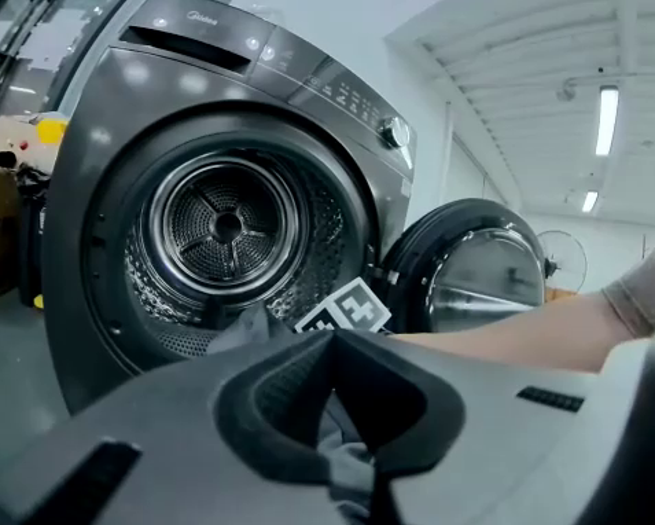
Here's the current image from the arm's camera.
How much distance separates the camera from pixel <219, 80> in m? Pixel <219, 80> sits 0.177 m from the camera.
From this vantage point, how far off is pixel <473, 150> in m? The distance between the lens and pixel <473, 150> is 2.405 m.
How far back from the lens is pixel <416, 69> in m? The picture puts pixel <416, 69> at a depth of 1.375 m.
Determine the distance from pixel <368, 202> to pixel <327, 95>. I need it in m. Between pixel <368, 202> and pixel <327, 95>, the distance is 0.199 m.
what's the real distance pixel <473, 150> to pixel <488, 113>
I need it in m. The actual distance between pixel <473, 150> and pixel <488, 113> is close to 0.641 m.
